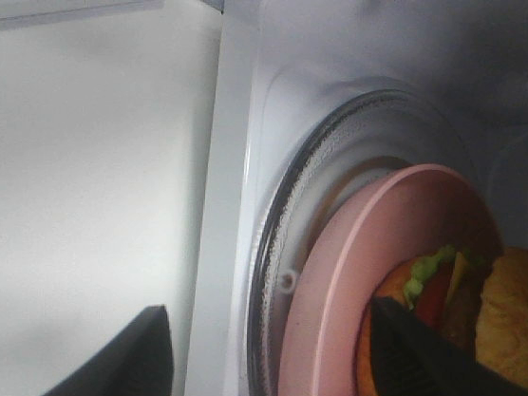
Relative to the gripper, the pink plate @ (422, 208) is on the right.
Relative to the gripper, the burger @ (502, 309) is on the right.
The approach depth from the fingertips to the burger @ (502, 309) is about 2.6 inches.
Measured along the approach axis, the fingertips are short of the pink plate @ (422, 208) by 6.2 inches.
